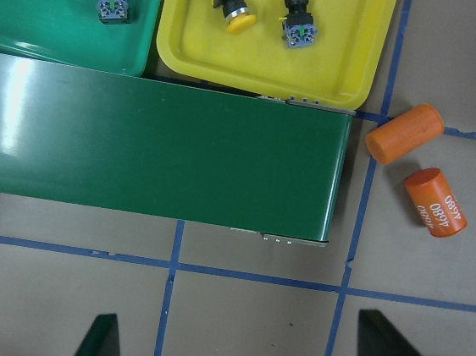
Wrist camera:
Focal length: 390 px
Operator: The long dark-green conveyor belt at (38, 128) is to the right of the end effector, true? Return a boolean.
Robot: false
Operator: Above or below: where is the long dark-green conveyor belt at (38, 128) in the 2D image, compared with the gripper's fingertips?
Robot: above
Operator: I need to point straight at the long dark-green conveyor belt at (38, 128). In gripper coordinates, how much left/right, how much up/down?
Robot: left 19.6 cm, up 8.2 cm
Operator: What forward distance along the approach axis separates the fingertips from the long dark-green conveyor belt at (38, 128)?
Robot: ~28.0 cm
